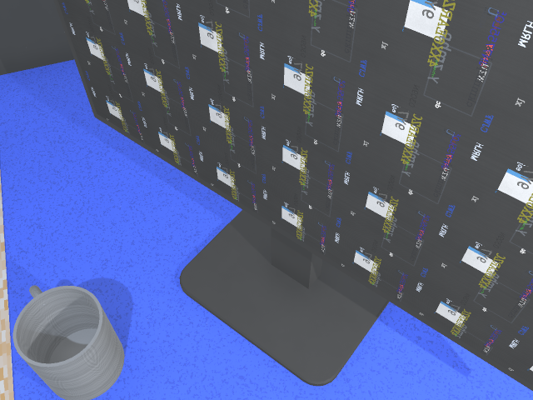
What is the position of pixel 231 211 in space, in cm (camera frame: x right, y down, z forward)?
(-4.7, 1.5, 72.2)

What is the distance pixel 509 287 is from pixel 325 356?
0.797ft

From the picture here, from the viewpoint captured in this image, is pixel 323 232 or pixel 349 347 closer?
pixel 323 232

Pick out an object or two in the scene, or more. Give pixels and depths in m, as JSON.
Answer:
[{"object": "mug", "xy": [63, 337], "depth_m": 0.605}]

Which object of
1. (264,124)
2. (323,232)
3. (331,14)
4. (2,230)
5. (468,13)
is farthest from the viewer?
(2,230)

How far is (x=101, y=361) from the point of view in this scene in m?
0.54

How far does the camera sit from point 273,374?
585mm

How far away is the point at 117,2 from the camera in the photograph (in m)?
0.49

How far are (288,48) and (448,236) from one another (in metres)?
0.18

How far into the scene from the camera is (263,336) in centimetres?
60.1

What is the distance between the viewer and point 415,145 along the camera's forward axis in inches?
14.52

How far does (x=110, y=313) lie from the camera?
63.2cm

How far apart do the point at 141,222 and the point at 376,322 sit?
32.4 cm

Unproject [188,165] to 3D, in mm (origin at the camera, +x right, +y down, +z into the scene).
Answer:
(-87, -39, 605)

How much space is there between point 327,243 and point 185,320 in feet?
0.68

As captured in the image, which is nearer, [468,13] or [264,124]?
[468,13]

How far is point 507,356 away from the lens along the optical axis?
457 millimetres

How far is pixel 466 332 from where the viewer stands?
18.60 inches
